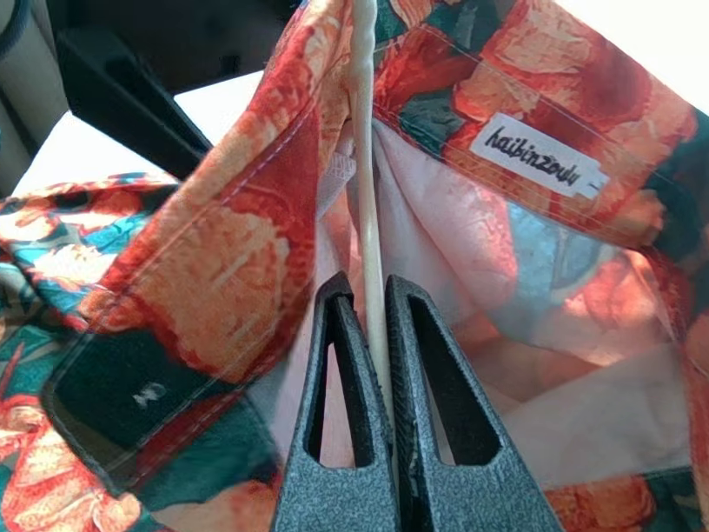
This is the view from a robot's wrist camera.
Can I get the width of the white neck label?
1.3 cm

